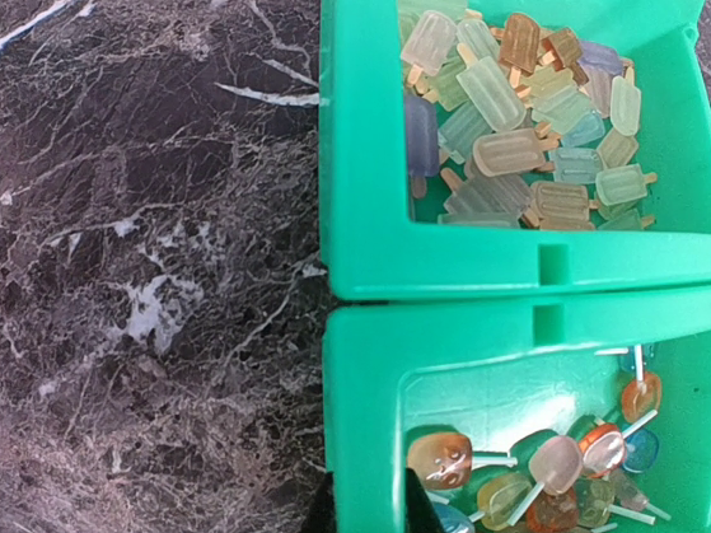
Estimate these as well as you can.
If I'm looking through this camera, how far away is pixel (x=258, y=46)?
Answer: About 0.167 m
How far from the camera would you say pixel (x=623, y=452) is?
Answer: About 0.146 m
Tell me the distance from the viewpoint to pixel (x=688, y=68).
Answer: About 0.137 m
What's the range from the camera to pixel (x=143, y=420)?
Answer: About 0.146 m
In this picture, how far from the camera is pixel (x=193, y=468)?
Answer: About 0.148 m
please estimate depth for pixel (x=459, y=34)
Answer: About 0.143 m
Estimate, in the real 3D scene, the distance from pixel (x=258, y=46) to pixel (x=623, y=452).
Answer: About 0.230 m
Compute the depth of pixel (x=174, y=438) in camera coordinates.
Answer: About 0.148 m
